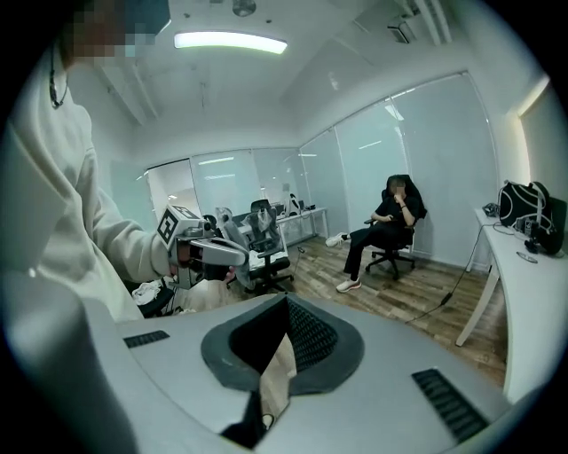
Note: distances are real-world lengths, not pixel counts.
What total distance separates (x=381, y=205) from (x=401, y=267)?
2.890 feet

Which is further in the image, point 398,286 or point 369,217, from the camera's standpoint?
point 369,217

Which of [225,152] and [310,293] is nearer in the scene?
[310,293]

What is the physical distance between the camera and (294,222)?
3.18 meters

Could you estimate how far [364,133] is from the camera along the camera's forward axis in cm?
168.1

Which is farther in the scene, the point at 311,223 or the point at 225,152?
the point at 311,223

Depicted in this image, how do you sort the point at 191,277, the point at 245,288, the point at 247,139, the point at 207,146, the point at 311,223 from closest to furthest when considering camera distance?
the point at 191,277, the point at 245,288, the point at 207,146, the point at 247,139, the point at 311,223

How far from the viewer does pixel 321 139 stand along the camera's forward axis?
2391 mm

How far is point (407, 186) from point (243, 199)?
8.852 ft

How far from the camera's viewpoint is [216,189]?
2.35m

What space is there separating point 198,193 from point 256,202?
1.22 m

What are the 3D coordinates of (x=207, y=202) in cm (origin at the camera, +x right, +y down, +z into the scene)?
(-150.0, -49.7, 230.0)

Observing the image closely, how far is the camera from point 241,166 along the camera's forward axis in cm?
248.7

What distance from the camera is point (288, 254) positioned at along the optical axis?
8.924 ft

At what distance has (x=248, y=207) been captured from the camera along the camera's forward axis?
2691 mm

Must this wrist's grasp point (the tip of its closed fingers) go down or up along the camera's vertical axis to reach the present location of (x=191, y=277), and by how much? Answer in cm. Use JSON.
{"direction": "down", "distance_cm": 4.7}

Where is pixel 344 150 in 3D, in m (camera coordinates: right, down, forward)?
(1.029, -1.400, 2.086)

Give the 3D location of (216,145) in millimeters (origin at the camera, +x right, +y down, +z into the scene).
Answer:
(-1358, -1599, 2173)

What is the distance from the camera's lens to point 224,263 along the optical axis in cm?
22.0

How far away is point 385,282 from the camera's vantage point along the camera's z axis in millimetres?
1299

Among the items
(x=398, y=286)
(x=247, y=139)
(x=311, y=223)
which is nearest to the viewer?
(x=398, y=286)

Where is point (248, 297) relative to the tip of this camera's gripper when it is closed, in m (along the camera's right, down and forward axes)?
(-0.492, 0.832, 1.484)

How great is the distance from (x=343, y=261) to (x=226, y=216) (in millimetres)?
1774

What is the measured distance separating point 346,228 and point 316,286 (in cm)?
152.7

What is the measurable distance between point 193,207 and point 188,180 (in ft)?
1.66

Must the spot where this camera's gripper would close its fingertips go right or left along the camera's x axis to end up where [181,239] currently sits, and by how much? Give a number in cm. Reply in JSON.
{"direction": "left", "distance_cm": 17.9}

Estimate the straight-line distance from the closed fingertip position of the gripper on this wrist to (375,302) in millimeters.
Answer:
1479
